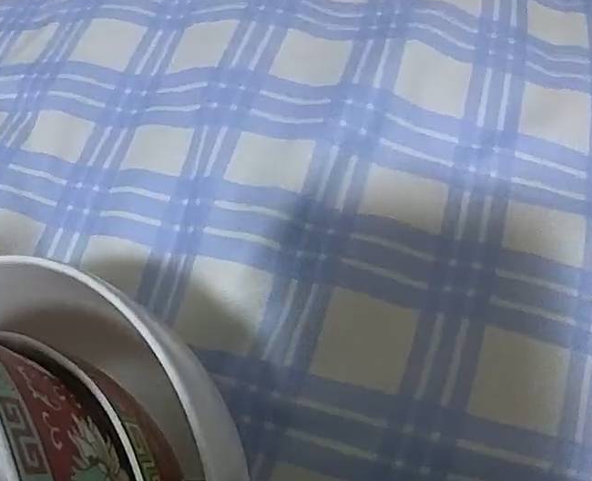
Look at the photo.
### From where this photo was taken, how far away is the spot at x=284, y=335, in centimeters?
The z-distance from the camera to the spot at x=284, y=335 is 17.2 centimeters.

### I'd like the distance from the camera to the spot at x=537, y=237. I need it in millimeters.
The z-distance from the camera to the spot at x=537, y=237 is 178 millimeters.

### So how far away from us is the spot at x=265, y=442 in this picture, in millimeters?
In camera coordinates, the spot at x=265, y=442 has a depth of 158 millimeters.

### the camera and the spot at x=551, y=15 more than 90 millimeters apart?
Yes

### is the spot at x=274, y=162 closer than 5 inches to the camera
No

